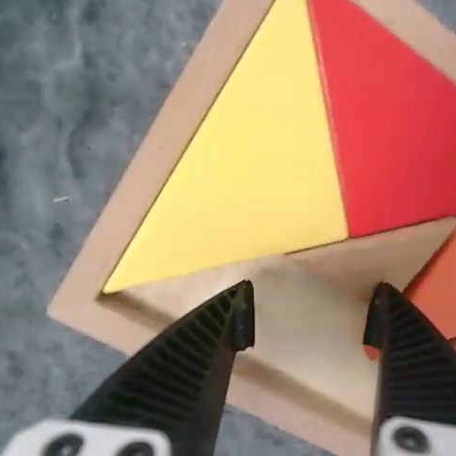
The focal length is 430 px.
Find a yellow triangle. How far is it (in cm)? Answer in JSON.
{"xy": [252, 190], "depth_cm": 11.6}
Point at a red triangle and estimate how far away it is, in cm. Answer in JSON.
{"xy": [425, 154], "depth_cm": 11.8}
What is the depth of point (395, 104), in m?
0.11
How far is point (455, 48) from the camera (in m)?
0.11
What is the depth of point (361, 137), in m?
0.12
